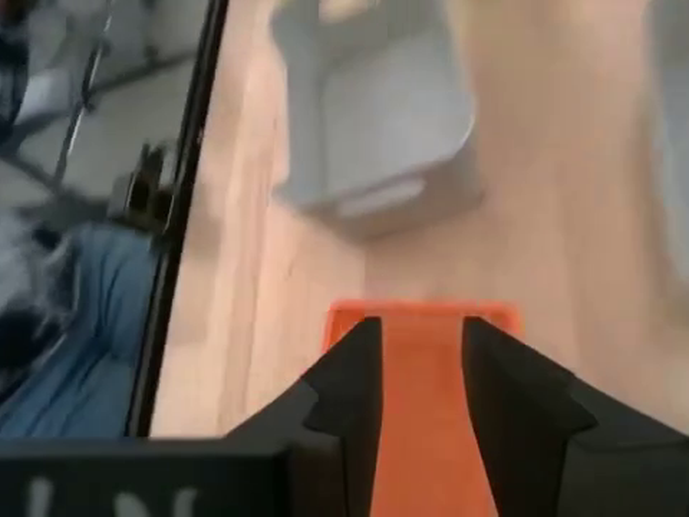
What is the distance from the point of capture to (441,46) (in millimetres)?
415

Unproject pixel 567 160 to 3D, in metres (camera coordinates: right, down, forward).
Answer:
(0.168, -0.074, 0.334)

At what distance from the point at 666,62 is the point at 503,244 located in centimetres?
17.7

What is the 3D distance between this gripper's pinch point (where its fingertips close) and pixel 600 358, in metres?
0.23

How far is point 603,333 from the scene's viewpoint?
0.29 meters

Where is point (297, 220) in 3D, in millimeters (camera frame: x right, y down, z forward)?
(-43, -36, 445)

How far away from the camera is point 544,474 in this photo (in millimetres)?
63

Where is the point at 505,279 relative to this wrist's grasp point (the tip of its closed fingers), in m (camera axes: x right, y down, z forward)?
(0.098, -0.004, 0.223)

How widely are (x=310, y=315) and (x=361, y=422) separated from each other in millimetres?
345

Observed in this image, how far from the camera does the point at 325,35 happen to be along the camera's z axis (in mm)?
430

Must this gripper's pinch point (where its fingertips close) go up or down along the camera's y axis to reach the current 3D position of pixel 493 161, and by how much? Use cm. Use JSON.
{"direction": "up", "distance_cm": 9.7}

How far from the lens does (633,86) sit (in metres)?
0.33

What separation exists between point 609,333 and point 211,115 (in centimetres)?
47.5

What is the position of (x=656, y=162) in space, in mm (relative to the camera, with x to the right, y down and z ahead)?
(217, -67, 300)

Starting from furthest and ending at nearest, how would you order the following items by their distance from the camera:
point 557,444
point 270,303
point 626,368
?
point 270,303 → point 626,368 → point 557,444

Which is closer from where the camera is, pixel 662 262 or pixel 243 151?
pixel 662 262

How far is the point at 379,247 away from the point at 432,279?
0.06m

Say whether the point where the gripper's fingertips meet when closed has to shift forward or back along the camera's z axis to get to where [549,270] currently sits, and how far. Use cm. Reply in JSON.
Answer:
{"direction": "forward", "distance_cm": 21.0}

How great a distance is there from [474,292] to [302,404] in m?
0.29

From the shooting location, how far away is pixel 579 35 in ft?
1.19

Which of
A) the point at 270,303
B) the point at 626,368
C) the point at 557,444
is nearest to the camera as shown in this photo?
the point at 557,444

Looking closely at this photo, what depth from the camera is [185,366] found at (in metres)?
0.45

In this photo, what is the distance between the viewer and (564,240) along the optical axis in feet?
1.04

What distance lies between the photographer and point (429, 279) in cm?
36.0

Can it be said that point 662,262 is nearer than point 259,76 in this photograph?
Yes

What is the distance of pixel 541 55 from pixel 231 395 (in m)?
0.40

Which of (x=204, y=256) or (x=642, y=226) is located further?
(x=204, y=256)
